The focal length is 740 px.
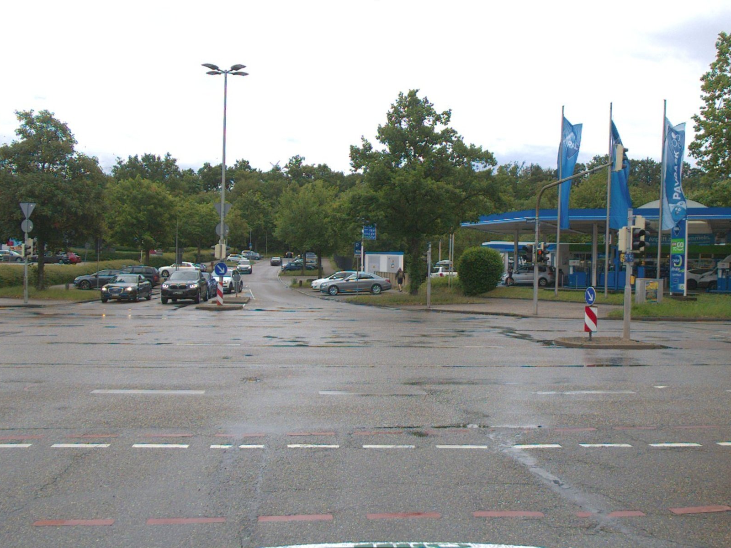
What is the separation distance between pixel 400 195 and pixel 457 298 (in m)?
6.47

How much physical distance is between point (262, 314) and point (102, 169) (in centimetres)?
1852

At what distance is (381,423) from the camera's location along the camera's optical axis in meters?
8.10

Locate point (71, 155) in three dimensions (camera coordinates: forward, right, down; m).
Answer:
(40.59, -16.11, -6.20)

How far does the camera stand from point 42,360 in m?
13.5

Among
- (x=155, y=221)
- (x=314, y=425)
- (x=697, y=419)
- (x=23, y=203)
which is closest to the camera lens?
(x=314, y=425)

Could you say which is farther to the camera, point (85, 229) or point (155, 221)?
point (155, 221)

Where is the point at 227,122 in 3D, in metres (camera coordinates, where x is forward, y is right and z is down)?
(33.35, -6.23, -6.52)

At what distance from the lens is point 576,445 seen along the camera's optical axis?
7.12 m

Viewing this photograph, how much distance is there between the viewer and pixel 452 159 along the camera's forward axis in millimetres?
41587

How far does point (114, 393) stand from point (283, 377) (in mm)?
2727

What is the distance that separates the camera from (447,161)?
39951mm

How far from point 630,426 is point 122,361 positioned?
29.1 ft

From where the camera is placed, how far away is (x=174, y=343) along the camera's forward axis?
1705 centimetres

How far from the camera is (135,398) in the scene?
9320 millimetres

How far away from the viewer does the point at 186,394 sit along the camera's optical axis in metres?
9.73

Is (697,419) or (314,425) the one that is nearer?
(314,425)

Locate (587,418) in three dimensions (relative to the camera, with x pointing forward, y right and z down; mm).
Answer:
(8503, 2565, 1594)

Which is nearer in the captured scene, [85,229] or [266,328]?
[266,328]

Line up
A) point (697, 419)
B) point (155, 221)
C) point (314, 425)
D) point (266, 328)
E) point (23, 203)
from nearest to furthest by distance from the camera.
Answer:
point (314, 425) < point (697, 419) < point (266, 328) < point (23, 203) < point (155, 221)

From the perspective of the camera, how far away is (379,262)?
79.5 m

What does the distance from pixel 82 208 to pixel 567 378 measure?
112ft

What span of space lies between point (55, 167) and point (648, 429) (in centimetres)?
3880
